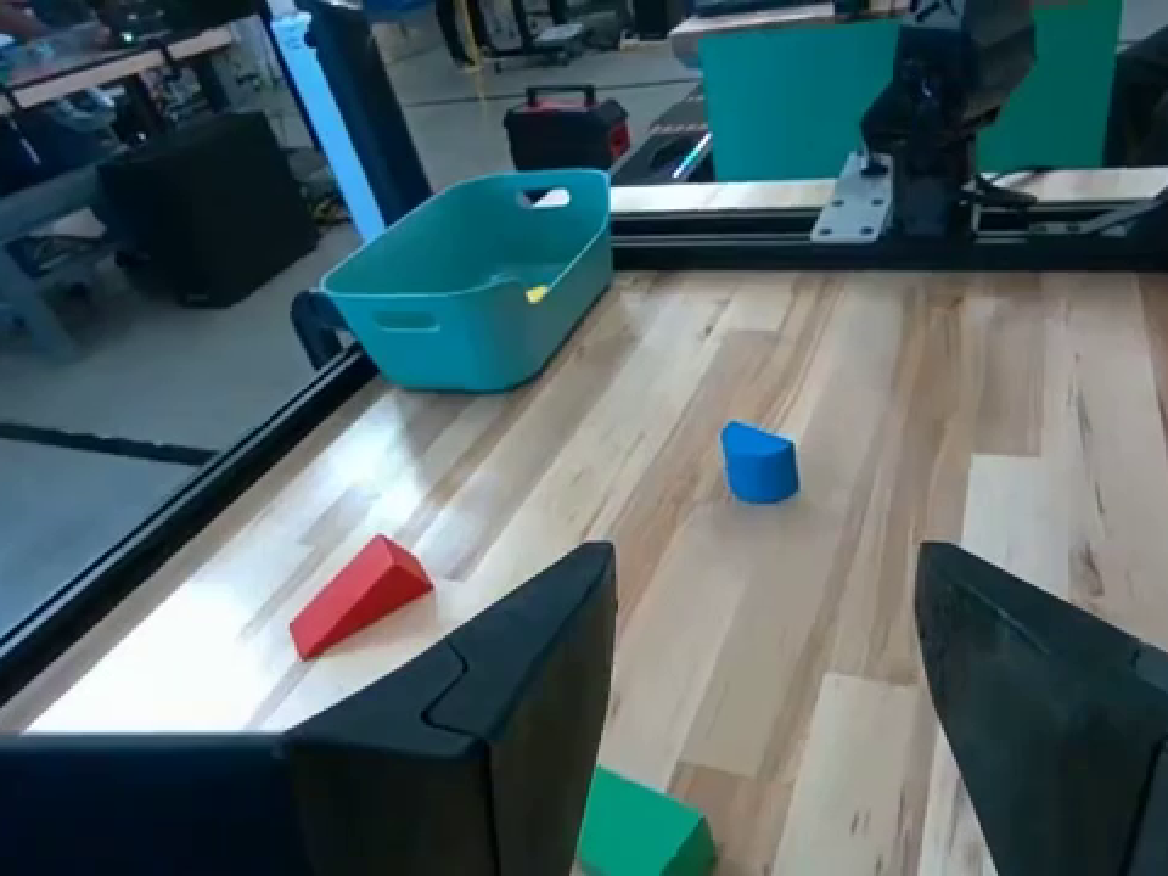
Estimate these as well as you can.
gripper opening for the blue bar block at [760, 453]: 3.4 centimetres
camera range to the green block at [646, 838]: 24.5 centimetres
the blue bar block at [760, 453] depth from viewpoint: 37.6 centimetres
